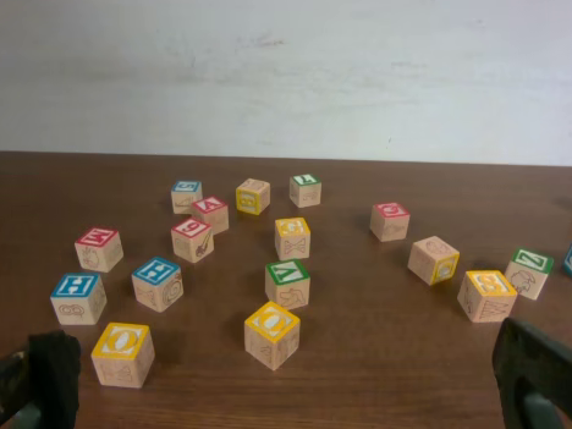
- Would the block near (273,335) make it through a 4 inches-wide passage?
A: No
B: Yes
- B
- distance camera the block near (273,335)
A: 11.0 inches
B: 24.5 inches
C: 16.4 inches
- A
